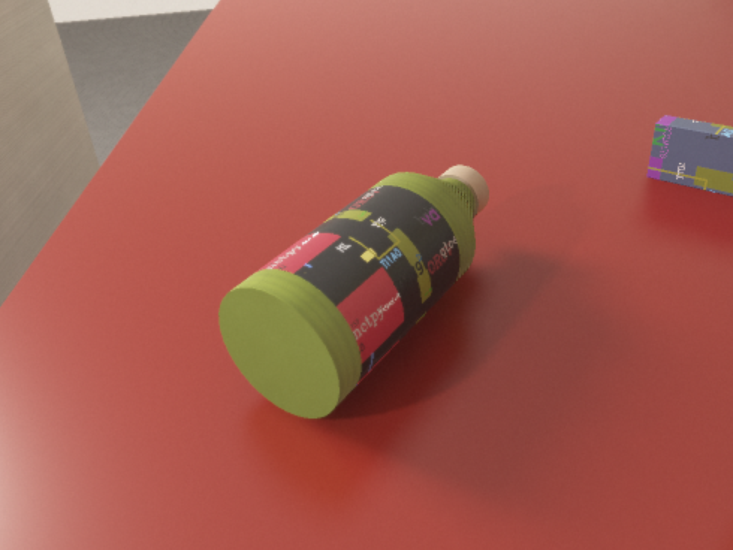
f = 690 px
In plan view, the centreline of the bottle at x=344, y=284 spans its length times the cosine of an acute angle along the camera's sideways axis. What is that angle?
55°

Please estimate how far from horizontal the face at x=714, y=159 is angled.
90°

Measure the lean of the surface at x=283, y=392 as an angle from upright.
0°

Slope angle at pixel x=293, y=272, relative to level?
3°

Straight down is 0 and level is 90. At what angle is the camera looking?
56°

